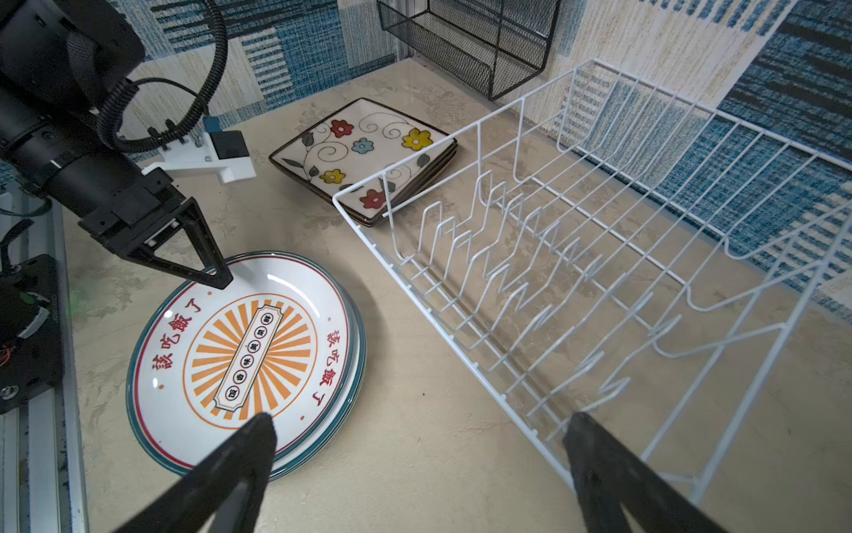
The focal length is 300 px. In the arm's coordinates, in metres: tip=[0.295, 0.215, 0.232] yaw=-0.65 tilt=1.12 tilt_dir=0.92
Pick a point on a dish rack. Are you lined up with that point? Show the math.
Dish rack: at (584, 260)
Where the gripper would land if it went straight down: (422, 486)
Error right in the picture ~ 0.214 m
Error up in the picture ~ 0.233 m
Picture right, in the arm's axes = (cos(yaw), sin(yaw)) = (cos(-0.65), sin(-0.65)) = (0.796, -0.605)
Picture up, in the arm's axes = (-sin(yaw), cos(yaw)) = (0.605, 0.796)
Move = error right * picture right + error up * picture up = 0.214 * (0.796, -0.605) + 0.233 * (0.605, 0.796) = (0.311, 0.056) m
New position = tip + move = (0.295, 0.215) + (0.311, 0.056) = (0.606, 0.271) m
Length of the move = sqrt(0.311**2 + 0.056**2) = 0.316 m
Lined up (within 0.02 m)? 0.316 >= 0.02, so no
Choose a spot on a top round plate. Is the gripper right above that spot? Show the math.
Top round plate: at (250, 348)
Where the gripper would land if it went straight down: (422, 486)
Error right in the picture ~ -0.191 m
Error up in the picture ~ 0.115 m
Picture right, in the arm's axes = (cos(yaw), sin(yaw)) = (cos(-0.65), sin(-0.65)) = (0.796, -0.605)
Picture up, in the arm's axes = (-sin(yaw), cos(yaw)) = (0.605, 0.796)
Move = error right * picture right + error up * picture up = -0.191 * (0.796, -0.605) + 0.115 * (0.605, 0.796) = (-0.082, 0.207) m
New position = tip + move = (0.295, 0.215) + (-0.082, 0.207) = (0.213, 0.422) m
Length of the move = sqrt((-0.082)**2 + 0.207**2) = 0.223 m
Lined up (within 0.02 m)? 0.223 >= 0.02, so no
